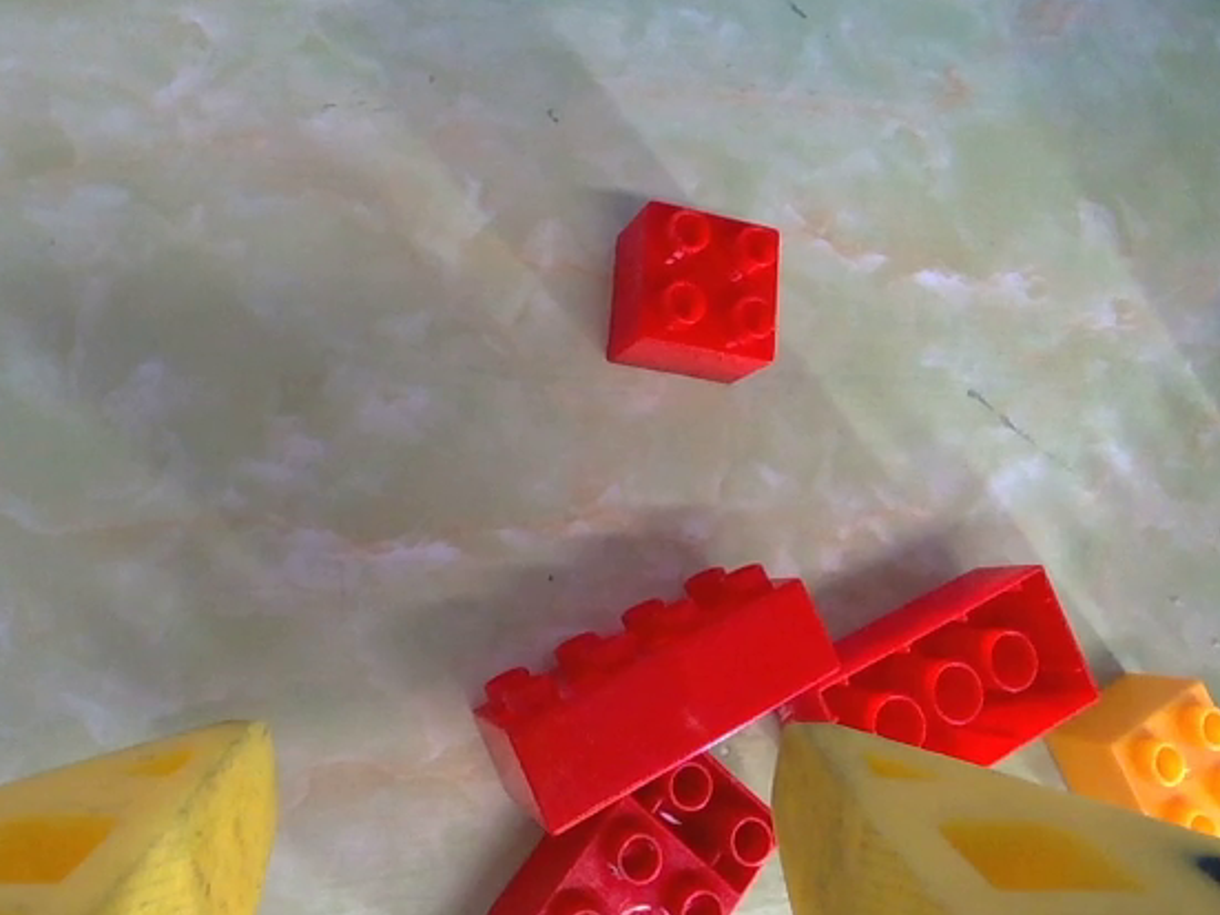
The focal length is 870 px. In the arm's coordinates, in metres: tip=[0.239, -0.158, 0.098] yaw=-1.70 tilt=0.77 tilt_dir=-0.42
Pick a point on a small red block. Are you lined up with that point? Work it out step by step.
Small red block: at (698, 273)
Going straight down, the gripper lands at: (412, 676)
Offset right in the picture ≈ 0.055 m
Offset up in the picture ≈ 0.084 m
Picture right, in the arm's axes = (cos(yaw), sin(yaw)) = (cos(-1.70), sin(-1.70)) = (-0.129, -0.992)
Picture up, in the arm's axes = (-sin(yaw), cos(yaw)) = (0.992, -0.129)
Move = offset right * picture right + offset up * picture up = 0.055 * (-0.129, -0.992) + 0.084 * (0.992, -0.129) = (0.076, -0.065) m
Goal = tip + move = (0.239, -0.158) + (0.076, -0.065) = (0.315, -0.223) m
Distance to move = sqrt(0.076^2 + (-0.065)^2) = 0.100 m
Lined up (within 0.02 m)? 0.100 >= 0.02, so no
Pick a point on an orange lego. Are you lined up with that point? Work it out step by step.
Orange lego: at (1141, 752)
Going straight down, the gripper lands at: (412, 676)
Offset right in the picture ≈ 0.160 m
Offset up in the picture ≈ -0.015 m
Picture right, in the arm's axes = (cos(yaw), sin(yaw)) = (cos(-1.70), sin(-1.70)) = (-0.129, -0.992)
Picture up, in the arm's axes = (-sin(yaw), cos(yaw)) = (0.992, -0.129)
Move = offset right * picture right + offset up * picture up = 0.160 * (-0.129, -0.992) + (-0.015) * (0.992, -0.129) = (-0.036, -0.157) m
Goal = tip + move = (0.239, -0.158) + (-0.036, -0.157) = (0.203, -0.315) m
Distance to move = sqrt((-0.036)^2 + (-0.157)^2) = 0.161 m
Lined up (within 0.02 m)? 0.161 >= 0.02, so no
